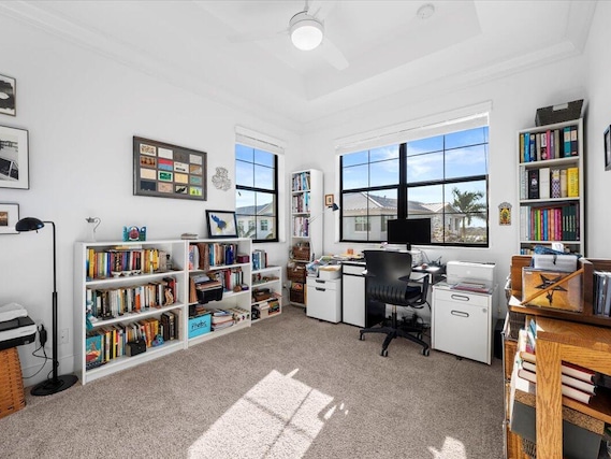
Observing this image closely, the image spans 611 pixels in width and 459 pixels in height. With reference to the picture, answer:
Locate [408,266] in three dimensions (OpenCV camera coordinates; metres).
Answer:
(0.97, 0.35, 2.81)

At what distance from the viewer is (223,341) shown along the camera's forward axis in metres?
3.09

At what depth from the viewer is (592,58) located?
2.39 metres

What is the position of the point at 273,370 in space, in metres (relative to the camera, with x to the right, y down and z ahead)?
(-0.28, 1.21, 2.49)

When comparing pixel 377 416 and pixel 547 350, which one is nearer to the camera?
pixel 547 350

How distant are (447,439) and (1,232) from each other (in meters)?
3.27

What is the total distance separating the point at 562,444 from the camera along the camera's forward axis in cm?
96

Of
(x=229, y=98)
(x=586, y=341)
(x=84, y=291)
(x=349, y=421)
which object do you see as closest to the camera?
(x=586, y=341)

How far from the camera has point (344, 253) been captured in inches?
169

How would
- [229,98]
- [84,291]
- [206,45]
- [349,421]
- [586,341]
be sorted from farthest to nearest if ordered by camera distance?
[229,98]
[206,45]
[84,291]
[349,421]
[586,341]

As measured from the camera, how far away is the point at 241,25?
111 inches

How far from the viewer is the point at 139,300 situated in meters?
2.65

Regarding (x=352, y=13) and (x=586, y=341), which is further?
(x=352, y=13)

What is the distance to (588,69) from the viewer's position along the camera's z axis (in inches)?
99.5

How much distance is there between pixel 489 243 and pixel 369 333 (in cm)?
163

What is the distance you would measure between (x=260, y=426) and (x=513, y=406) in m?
1.39

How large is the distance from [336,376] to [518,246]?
7.14ft

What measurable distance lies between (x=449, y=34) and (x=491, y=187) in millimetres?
1572

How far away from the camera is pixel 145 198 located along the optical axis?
2879 millimetres

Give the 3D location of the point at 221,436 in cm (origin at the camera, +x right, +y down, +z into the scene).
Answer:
(-50, 122, 169)

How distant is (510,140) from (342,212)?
2195mm

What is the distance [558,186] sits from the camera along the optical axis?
2.67 m
